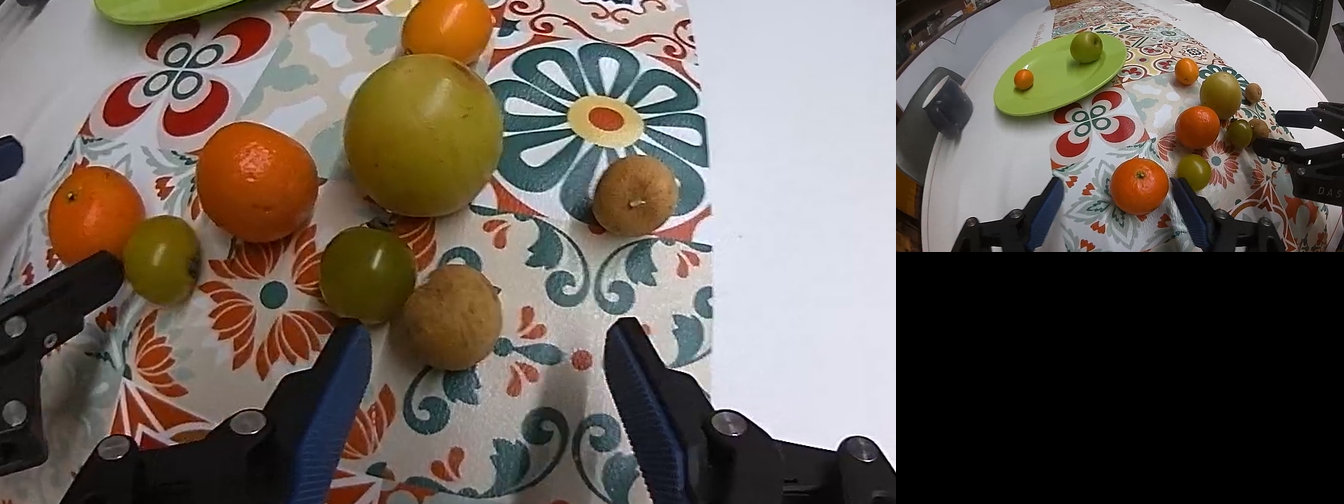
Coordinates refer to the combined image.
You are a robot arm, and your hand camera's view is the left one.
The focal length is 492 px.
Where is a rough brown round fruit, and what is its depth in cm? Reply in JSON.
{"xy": [453, 317], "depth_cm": 12.0}
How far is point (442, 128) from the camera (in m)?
0.131
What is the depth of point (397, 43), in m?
0.205
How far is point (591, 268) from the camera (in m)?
0.153
